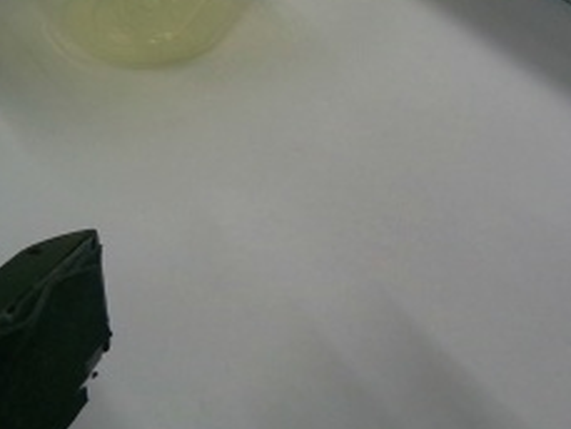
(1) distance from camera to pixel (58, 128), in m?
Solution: Approx. 0.18 m
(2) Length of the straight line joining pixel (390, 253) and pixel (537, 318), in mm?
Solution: Approx. 42 mm
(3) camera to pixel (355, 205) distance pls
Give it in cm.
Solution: Approx. 16 cm
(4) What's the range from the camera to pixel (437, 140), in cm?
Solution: Approx. 17 cm
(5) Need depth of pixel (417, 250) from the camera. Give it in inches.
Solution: Approx. 6 in
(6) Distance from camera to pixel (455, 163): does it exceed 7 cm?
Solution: Yes
